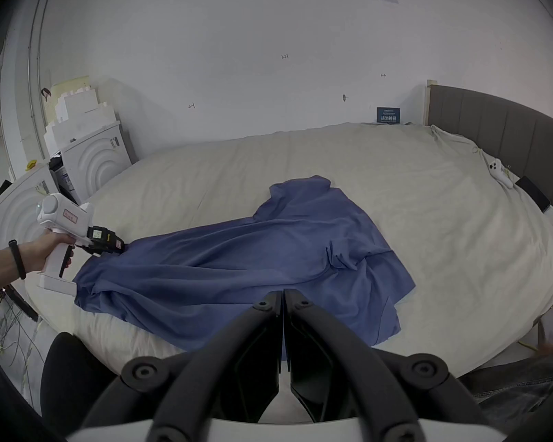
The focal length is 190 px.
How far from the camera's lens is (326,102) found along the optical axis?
3.356 ft

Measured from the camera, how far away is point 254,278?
289 millimetres

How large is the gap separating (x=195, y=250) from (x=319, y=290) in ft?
0.784

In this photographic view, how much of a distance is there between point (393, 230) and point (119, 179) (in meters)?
1.227

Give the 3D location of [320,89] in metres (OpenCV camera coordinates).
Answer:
(0.258, -0.787, 0.978)

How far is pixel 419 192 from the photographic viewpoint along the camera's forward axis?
1.320 feet

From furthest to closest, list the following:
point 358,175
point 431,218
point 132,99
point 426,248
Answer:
point 132,99 → point 358,175 → point 431,218 → point 426,248

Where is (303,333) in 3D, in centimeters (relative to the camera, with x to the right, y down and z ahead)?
(1.1, 4.7, 7.2)

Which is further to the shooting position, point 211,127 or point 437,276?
point 211,127

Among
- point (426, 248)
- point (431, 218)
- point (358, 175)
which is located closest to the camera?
point (426, 248)

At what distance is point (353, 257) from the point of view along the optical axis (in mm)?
286

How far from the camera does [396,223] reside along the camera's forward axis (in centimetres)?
34.4

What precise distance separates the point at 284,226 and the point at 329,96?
3.398ft

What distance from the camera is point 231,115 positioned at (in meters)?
1.109

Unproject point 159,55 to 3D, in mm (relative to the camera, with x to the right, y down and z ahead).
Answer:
(-812, -1077, 827)

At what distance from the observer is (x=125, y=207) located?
56.0 centimetres

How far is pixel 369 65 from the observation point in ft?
2.752

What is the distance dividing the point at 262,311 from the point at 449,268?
0.332 meters

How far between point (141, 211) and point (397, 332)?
679 mm

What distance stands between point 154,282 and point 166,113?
1302mm

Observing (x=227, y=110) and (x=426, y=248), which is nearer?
(x=426, y=248)

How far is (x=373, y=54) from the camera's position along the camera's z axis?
0.786 meters

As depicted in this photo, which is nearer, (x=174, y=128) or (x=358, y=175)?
(x=358, y=175)
